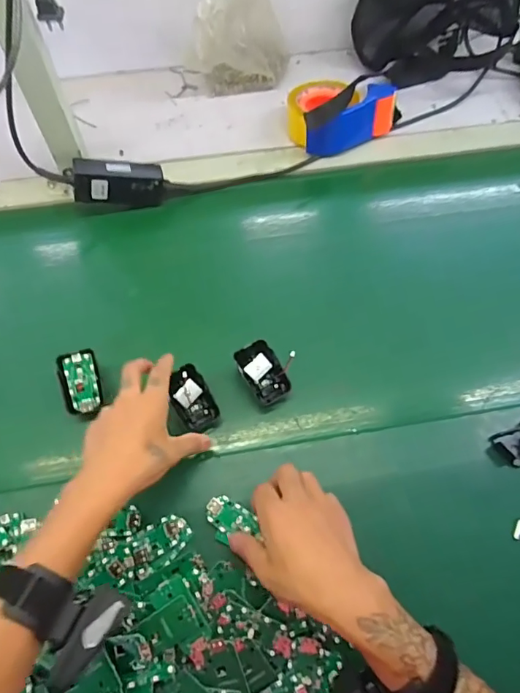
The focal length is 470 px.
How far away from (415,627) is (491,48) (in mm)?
855

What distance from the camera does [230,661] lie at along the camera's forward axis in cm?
40.8

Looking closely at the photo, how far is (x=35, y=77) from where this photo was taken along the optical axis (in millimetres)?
536

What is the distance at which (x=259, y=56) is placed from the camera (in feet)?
2.48

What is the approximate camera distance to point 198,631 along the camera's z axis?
0.41 m

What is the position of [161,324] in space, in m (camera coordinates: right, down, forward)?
(-0.221, -0.048, 1.060)

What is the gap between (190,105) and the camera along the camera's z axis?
78.1cm

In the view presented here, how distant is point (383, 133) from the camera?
0.72 meters

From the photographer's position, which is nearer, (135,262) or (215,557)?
(215,557)

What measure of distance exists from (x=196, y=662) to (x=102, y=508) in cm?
16.8

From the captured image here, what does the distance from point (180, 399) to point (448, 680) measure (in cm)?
34.5

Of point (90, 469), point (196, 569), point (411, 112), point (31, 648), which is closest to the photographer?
point (31, 648)

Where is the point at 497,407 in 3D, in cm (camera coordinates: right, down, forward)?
(27.1, 7.0, 53.8)

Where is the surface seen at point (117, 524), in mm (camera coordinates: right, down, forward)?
(-141, 177, 464)

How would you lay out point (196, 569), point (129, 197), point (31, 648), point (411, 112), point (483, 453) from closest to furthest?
point (31, 648)
point (196, 569)
point (483, 453)
point (129, 197)
point (411, 112)

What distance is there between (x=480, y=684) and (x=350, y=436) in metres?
0.23

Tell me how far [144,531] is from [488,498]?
36.2 cm

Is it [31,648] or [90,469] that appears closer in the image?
[31,648]

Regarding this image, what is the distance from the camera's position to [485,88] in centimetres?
78.8

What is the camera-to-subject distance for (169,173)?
66.3 centimetres

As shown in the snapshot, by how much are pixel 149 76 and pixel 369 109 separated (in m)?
0.39

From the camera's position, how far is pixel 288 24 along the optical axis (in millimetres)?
839

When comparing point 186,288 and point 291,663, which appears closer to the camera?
point 291,663
